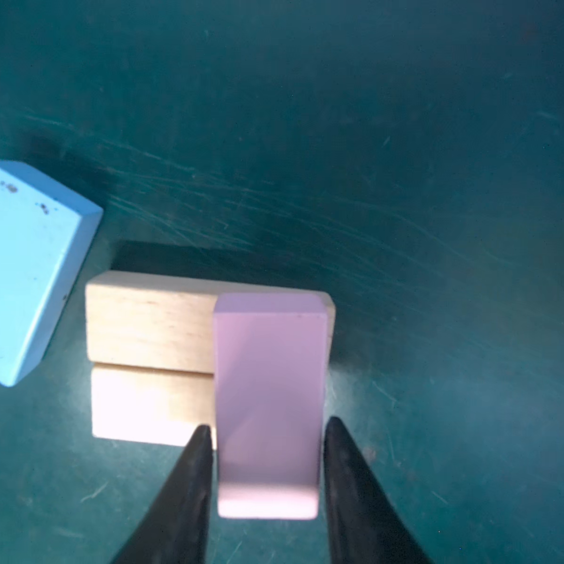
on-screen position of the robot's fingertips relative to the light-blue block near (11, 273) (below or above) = below
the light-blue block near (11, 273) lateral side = left
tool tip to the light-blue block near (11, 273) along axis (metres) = 0.022
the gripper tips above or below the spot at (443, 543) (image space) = above
